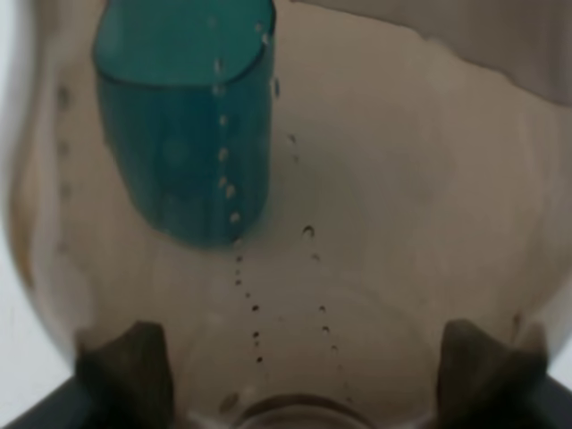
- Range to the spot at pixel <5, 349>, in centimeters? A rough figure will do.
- That's 21 cm.
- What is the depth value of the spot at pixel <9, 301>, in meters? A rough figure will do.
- I'd estimate 0.22 m.
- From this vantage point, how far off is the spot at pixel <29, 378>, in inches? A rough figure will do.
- 8 in.
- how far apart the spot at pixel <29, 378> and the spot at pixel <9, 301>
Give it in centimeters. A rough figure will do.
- approx 3 cm
